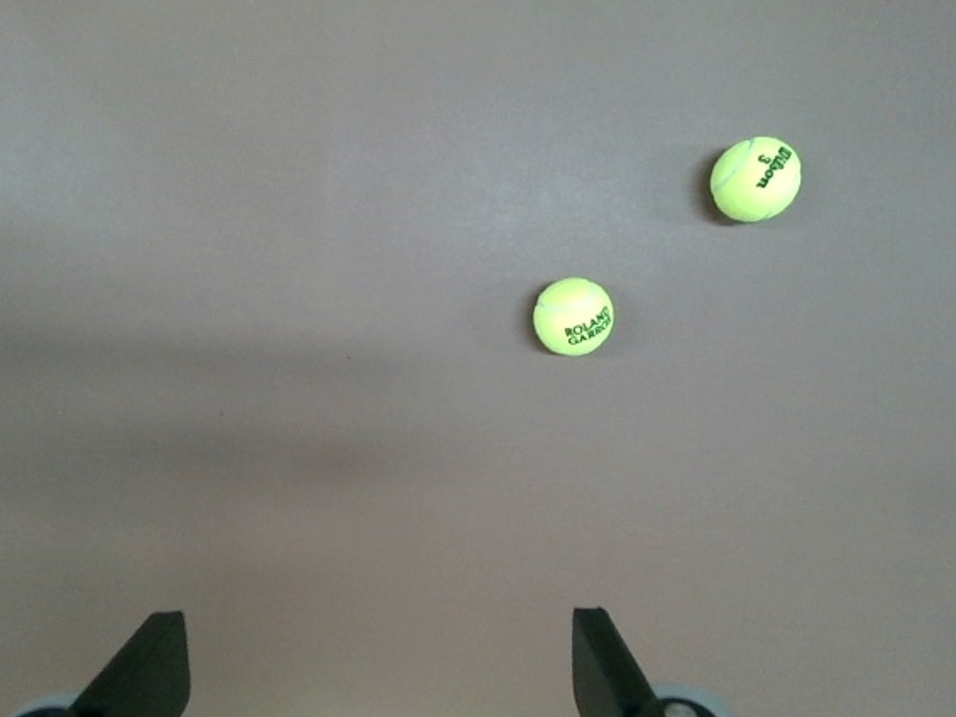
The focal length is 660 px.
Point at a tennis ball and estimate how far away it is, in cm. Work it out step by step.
Location: (755, 176)
Edge pixels: (755, 137), (755, 220)
Span in pixels = 220 − 137 = 83 px
Actual span ≈ 6.7 cm
Distance from the camera = focal length × actual span / span in pixels = 660 × 6.7 / 83 = 53.3 cm
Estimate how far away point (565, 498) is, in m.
0.64
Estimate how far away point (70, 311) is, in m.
0.62
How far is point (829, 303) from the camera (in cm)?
60.4
